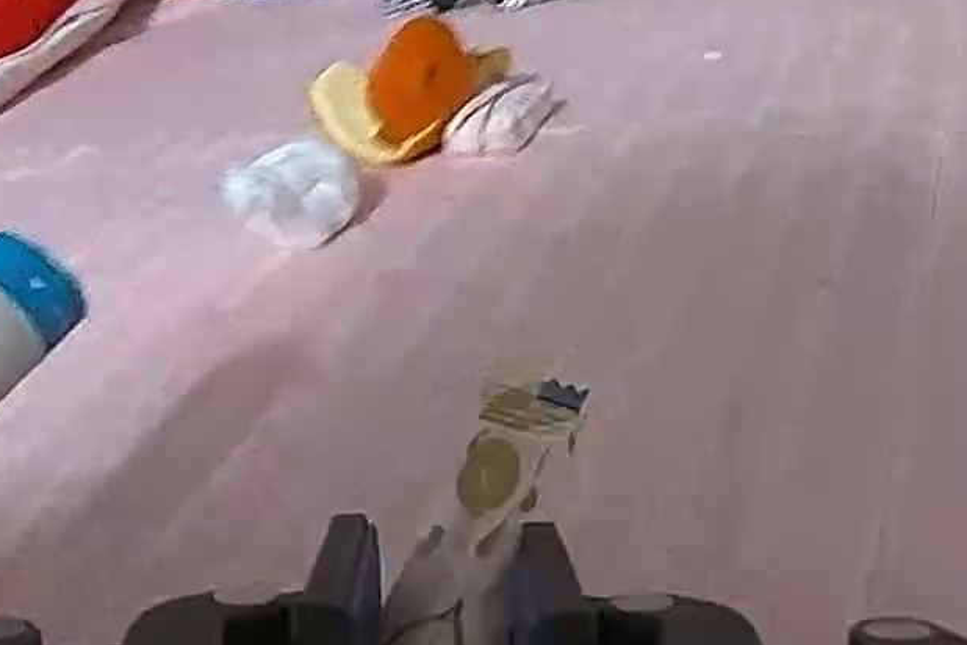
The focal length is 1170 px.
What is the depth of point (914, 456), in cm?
22.0
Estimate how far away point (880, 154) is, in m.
0.341
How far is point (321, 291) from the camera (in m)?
0.342
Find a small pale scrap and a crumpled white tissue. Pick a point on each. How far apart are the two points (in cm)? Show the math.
Small pale scrap: at (503, 122), depth ≈ 40.6 cm
Crumpled white tissue: at (299, 193), depth ≈ 36.7 cm
Offset in the image plane ≈ 7.2 cm
Depth offset = 40.6 - 36.7 = 3.9 cm
Distance = √(offset in the image plane² + depth offset²) = √(7.2² + 3.9²) = 8.2 cm
